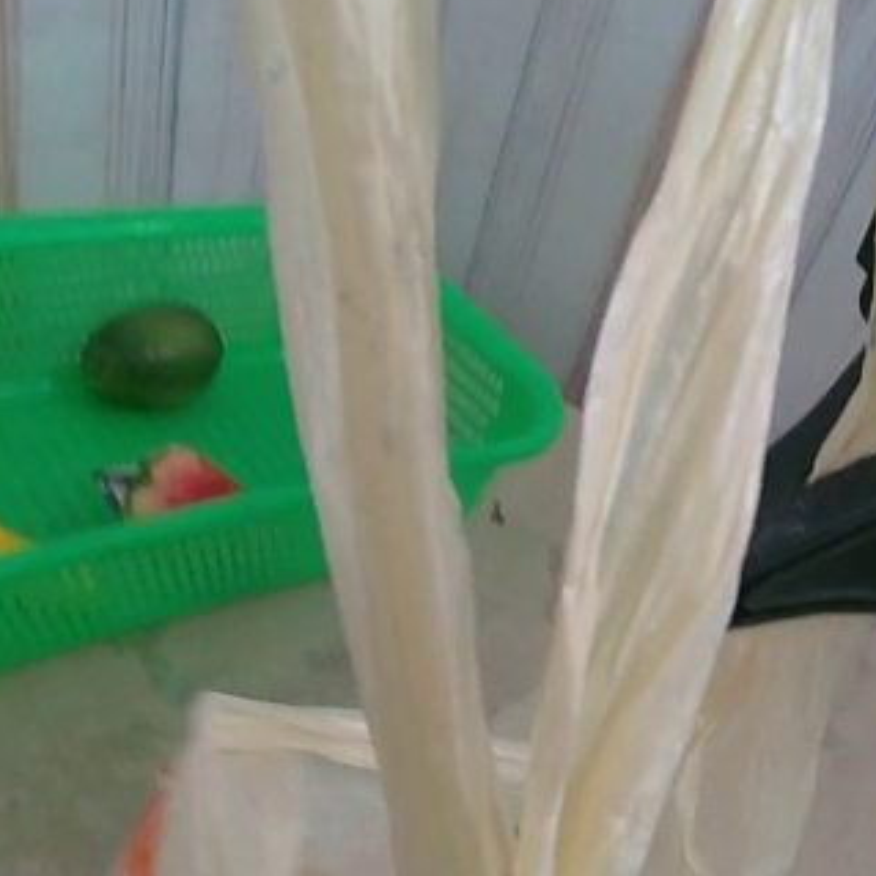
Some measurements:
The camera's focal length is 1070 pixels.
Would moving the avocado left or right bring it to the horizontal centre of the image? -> right
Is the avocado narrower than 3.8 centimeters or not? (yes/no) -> no
